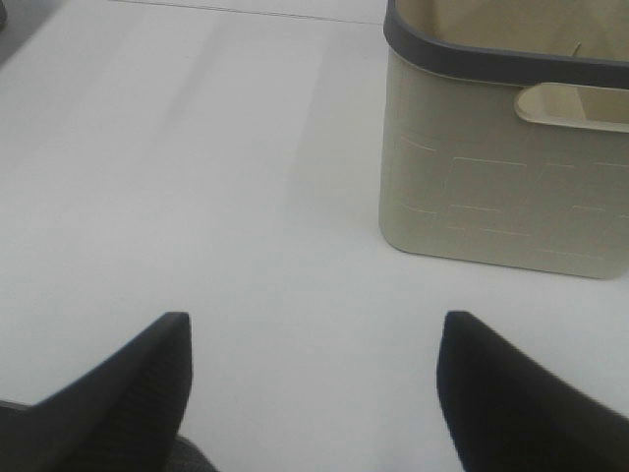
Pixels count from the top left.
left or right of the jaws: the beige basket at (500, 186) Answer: right
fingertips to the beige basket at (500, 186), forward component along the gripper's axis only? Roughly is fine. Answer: 22 centimeters
